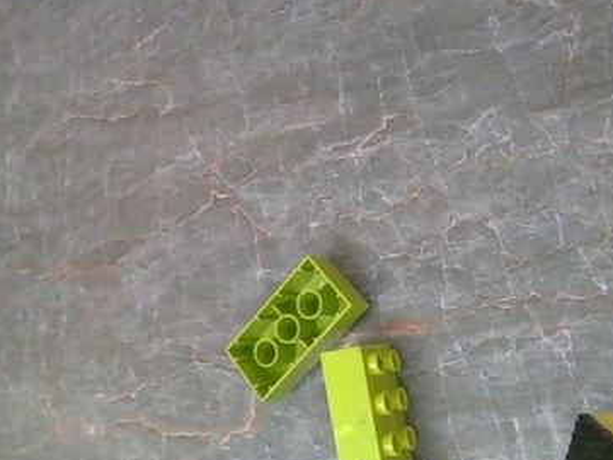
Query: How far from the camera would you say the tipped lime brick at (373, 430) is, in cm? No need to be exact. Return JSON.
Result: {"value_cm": 27}
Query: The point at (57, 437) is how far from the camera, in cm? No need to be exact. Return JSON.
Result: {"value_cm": 41}
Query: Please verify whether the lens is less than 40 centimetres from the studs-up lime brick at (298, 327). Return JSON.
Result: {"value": true}
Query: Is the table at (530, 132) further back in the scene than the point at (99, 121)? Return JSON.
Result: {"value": false}
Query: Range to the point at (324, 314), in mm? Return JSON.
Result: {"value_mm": 302}
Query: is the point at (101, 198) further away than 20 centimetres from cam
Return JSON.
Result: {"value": true}
